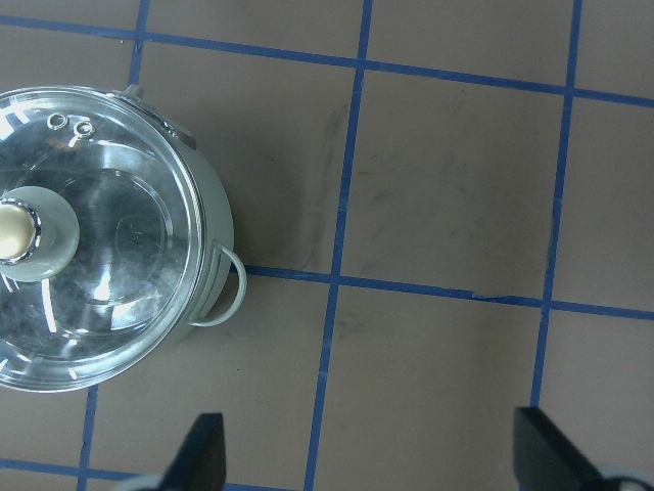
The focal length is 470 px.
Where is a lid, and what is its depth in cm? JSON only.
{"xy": [124, 256], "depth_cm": 45.0}
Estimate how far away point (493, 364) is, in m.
0.519
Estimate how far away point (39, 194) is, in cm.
33.4
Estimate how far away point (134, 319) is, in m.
0.430
